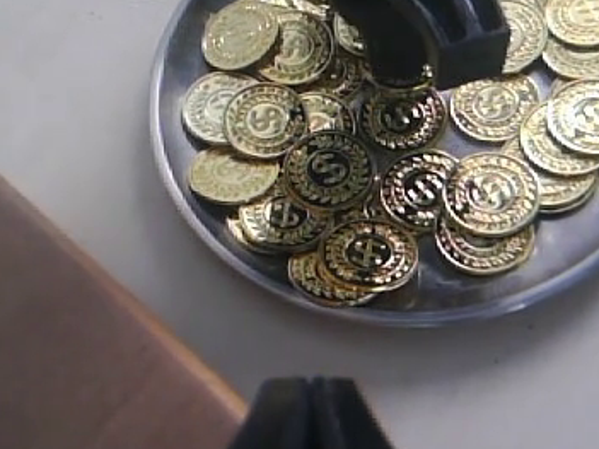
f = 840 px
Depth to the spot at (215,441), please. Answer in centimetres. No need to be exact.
17
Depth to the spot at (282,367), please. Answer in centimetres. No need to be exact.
29
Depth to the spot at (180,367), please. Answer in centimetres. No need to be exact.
18
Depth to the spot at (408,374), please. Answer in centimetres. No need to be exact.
28
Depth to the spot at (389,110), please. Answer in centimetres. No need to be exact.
32
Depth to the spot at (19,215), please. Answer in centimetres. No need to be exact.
20
